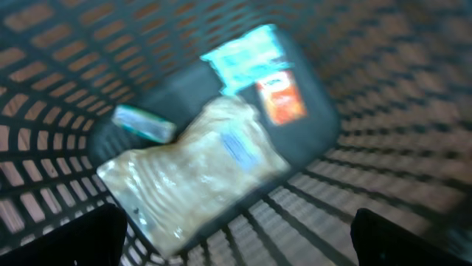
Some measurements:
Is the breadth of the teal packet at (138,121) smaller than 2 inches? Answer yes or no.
Yes
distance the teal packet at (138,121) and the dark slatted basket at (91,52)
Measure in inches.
About 4.1 inches
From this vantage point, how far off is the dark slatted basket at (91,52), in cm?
About 21.8 centimetres
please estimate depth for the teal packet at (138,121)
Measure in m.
About 0.305 metres
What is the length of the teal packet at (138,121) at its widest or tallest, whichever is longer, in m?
About 0.080 metres
